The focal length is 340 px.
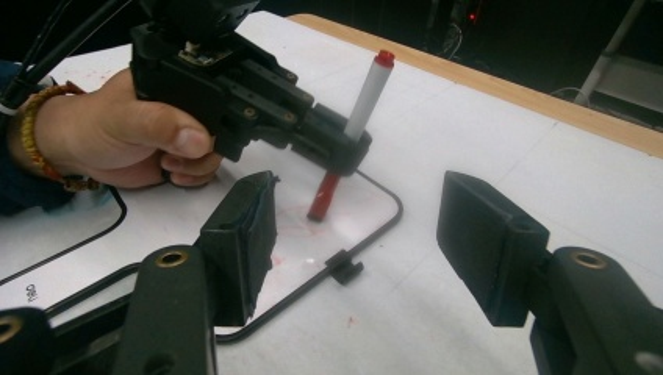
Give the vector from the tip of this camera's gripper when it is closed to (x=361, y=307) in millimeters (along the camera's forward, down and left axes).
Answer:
(84, 63, -9)

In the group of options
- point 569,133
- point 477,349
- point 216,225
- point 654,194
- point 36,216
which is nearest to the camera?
point 216,225

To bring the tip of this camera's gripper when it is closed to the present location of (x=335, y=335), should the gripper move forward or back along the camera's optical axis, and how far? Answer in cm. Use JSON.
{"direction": "forward", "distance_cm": 7.1}

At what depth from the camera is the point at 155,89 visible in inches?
6.84

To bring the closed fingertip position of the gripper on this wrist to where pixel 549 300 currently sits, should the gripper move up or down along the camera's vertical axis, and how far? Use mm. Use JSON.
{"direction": "down", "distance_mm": 16}

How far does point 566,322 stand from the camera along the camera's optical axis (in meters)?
0.059

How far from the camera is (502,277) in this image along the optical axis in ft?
0.251

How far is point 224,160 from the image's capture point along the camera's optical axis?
288 millimetres

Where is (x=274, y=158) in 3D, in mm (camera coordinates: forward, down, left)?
(291, -24, 48)

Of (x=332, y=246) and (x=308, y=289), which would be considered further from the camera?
(x=332, y=246)

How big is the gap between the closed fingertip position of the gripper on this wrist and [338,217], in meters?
0.131

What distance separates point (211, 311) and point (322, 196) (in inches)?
6.27

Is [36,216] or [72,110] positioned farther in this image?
[36,216]

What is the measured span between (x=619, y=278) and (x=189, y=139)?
0.175 meters

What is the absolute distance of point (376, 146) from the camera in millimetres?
313

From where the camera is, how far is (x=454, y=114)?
35.7 centimetres

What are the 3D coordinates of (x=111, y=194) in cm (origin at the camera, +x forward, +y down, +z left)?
(26.0, 0.6, 16.9)

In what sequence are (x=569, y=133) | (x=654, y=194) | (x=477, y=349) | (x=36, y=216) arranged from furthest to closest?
(x=569, y=133) > (x=654, y=194) > (x=36, y=216) > (x=477, y=349)

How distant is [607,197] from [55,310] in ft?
1.270

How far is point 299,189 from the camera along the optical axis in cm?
26.3

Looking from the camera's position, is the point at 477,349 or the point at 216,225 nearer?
the point at 216,225

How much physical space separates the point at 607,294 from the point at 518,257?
0.018m

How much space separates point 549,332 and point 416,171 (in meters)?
0.227

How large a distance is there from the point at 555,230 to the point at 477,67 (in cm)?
186.7

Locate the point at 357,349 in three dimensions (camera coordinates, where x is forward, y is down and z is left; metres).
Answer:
(0.178, 0.085, -0.014)

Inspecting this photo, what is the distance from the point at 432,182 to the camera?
0.278 m

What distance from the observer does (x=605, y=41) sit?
129.7 cm
